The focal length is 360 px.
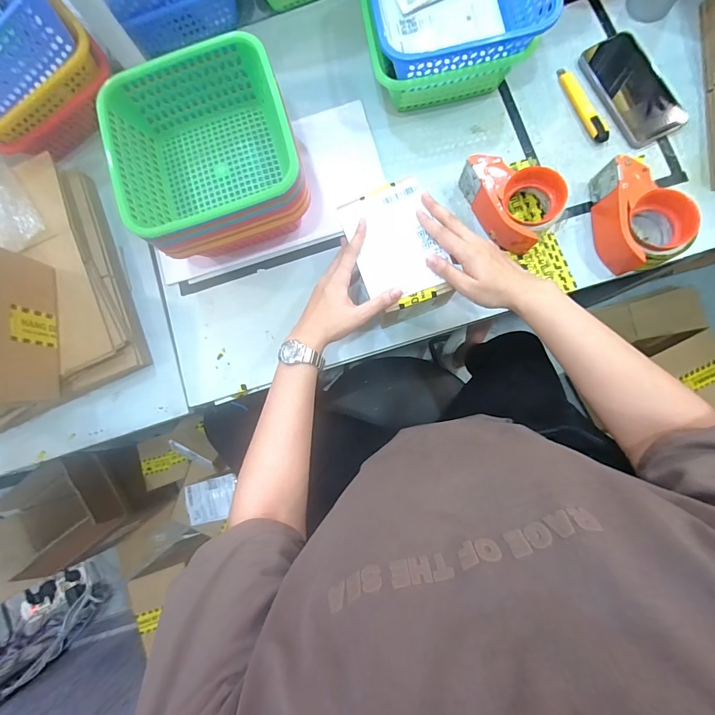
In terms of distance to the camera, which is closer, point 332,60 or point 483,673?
point 483,673

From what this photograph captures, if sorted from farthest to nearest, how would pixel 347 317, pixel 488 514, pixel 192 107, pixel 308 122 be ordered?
pixel 308 122
pixel 192 107
pixel 347 317
pixel 488 514

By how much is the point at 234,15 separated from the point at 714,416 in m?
0.847

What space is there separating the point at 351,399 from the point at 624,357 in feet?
1.223

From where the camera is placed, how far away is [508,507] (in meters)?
0.224

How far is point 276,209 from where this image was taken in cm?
46.1

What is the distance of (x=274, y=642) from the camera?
0.659 feet

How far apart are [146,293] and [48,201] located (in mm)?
180

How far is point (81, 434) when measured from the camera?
0.555 m

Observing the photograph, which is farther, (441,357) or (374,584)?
(441,357)

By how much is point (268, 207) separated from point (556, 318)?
0.360 meters

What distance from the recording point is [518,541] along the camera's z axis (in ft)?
0.667

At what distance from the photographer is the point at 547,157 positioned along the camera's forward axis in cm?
54.4

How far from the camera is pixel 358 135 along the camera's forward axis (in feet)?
1.884

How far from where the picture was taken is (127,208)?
434mm

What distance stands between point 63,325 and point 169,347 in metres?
0.139

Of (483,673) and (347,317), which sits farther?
(347,317)

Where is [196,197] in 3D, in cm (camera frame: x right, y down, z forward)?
(-22.6, -22.5, 50.3)

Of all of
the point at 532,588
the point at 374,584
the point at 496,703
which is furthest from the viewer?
the point at 374,584

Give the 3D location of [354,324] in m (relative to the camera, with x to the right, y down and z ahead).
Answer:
(-0.004, -0.038, 0.419)

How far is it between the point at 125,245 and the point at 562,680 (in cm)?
72.3

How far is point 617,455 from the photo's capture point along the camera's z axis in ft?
1.196

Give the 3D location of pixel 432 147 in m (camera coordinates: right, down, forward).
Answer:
(0.115, -0.325, 0.558)
